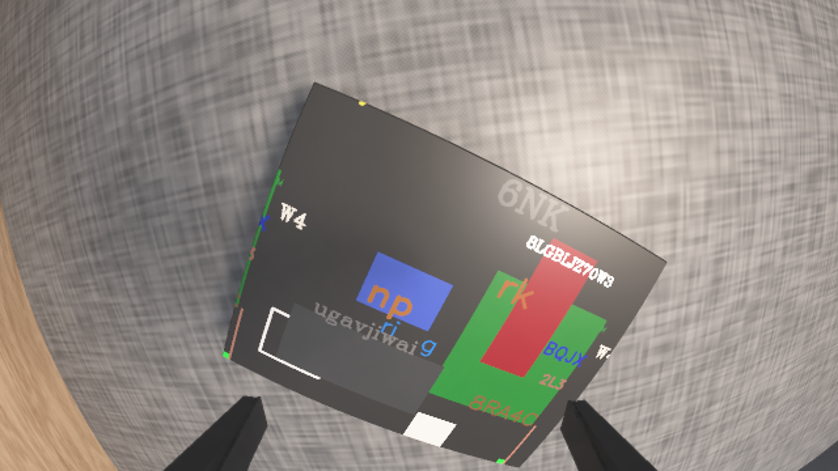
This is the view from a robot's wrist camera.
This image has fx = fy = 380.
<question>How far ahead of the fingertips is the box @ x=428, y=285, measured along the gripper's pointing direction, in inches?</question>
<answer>3.9 inches.</answer>
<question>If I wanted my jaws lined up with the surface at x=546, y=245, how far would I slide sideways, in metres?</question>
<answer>0.063 metres right.</answer>
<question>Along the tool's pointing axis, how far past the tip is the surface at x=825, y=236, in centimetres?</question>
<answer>12.9 centimetres.</answer>
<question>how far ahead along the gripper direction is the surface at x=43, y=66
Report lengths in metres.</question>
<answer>0.143 metres.</answer>
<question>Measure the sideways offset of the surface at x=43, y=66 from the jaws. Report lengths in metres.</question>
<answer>0.312 metres left.</answer>
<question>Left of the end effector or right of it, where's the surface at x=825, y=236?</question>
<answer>Right.</answer>
